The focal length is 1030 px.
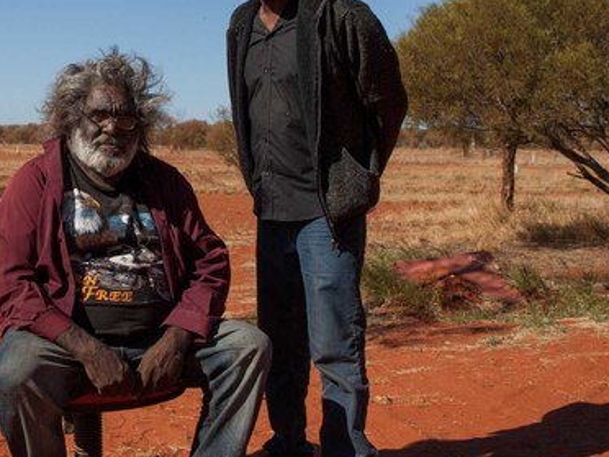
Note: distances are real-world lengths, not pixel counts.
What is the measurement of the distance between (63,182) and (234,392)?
92 centimetres

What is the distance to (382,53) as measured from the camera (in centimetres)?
382

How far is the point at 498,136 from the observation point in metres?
16.6

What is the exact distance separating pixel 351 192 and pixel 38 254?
1.16 m

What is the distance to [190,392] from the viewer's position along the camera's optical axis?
21.4 feet

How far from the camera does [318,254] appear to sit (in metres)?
3.86

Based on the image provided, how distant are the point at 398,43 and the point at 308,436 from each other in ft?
49.1

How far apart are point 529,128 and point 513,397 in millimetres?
9838

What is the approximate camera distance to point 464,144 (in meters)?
18.9

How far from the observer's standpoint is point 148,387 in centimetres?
330

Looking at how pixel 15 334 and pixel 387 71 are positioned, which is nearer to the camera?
pixel 15 334

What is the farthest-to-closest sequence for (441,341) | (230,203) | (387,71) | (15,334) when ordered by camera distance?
1. (230,203)
2. (441,341)
3. (387,71)
4. (15,334)

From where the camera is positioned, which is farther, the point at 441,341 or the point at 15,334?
the point at 441,341

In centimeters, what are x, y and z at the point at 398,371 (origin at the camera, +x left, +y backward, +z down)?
(-61, -692, 94)

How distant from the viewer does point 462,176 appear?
42.3 meters

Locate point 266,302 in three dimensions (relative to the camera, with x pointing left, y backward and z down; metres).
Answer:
(0.15, -4.09, 0.29)

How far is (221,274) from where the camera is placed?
3643 mm

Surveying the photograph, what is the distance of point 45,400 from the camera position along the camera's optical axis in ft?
10.4

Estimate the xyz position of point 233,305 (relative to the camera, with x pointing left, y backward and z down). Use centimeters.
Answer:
(74, -1069, 80)

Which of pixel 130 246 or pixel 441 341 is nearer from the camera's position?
pixel 130 246

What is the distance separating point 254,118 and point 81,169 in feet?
2.60

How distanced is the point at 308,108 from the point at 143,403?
4.05 ft

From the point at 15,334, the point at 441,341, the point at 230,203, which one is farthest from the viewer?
the point at 230,203
